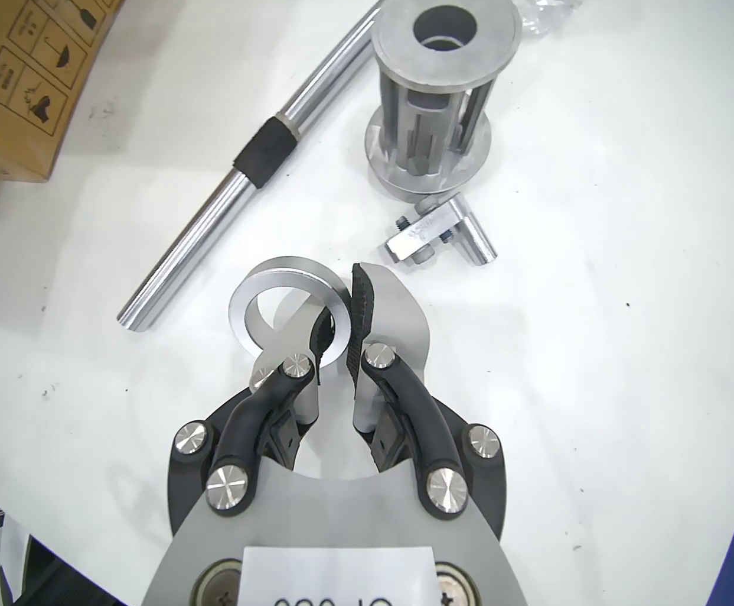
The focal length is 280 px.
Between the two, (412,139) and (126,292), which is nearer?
(412,139)

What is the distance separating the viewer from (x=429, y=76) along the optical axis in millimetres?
79

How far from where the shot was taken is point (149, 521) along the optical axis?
137 millimetres

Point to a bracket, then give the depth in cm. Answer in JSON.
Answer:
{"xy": [438, 233], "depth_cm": 11.6}

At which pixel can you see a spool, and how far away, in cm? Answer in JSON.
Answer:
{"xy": [438, 113], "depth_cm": 9.3}

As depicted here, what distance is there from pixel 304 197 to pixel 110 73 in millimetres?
183

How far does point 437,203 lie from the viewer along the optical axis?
125 millimetres

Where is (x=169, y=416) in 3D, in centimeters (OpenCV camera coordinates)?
(-10.5, 6.0, 14.2)

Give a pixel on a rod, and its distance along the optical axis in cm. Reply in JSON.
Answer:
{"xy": [225, 194], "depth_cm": 14.0}

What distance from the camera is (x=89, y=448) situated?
14.4cm

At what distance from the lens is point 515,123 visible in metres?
0.14

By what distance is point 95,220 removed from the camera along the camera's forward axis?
15.9 centimetres

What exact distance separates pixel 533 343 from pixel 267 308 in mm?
130

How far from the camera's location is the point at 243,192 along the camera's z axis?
0.14 m

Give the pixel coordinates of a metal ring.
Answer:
(284, 281)

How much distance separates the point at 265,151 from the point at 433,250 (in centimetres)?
9.8

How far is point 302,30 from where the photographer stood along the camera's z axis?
0.16 meters

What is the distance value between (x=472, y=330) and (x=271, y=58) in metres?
0.20

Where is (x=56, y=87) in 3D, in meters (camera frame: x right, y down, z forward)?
(-0.207, -0.144, 0.154)

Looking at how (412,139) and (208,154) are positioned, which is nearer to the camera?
(412,139)
